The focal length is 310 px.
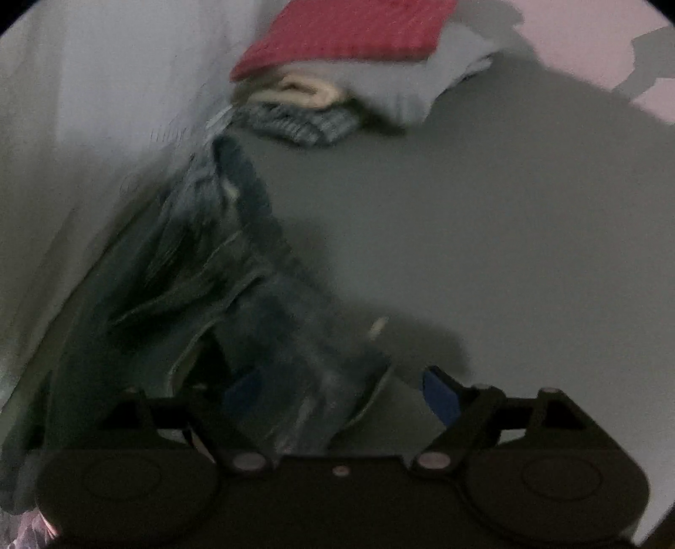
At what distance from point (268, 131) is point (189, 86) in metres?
0.177

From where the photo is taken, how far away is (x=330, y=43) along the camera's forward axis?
9.06 inches

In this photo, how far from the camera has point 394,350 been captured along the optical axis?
0.592ft

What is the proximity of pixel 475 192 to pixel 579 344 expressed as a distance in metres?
0.132

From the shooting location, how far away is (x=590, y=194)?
0.560 feet

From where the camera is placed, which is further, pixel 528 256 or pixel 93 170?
pixel 93 170

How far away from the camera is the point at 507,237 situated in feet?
0.607

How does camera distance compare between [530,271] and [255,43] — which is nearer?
[530,271]

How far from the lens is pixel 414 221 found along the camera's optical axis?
22.1 cm

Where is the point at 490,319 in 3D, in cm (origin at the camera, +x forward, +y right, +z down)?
(16.6, 9.0, 2.1)

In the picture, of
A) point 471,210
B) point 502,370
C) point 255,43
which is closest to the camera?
point 502,370

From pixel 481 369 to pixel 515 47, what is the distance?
400 mm

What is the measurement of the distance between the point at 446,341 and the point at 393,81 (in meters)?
0.219

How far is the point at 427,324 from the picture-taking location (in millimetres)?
181

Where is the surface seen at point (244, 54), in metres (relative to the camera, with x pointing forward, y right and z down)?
(0.298, -0.114, -0.285)

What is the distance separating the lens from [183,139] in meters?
0.418

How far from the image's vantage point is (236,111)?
0.408m
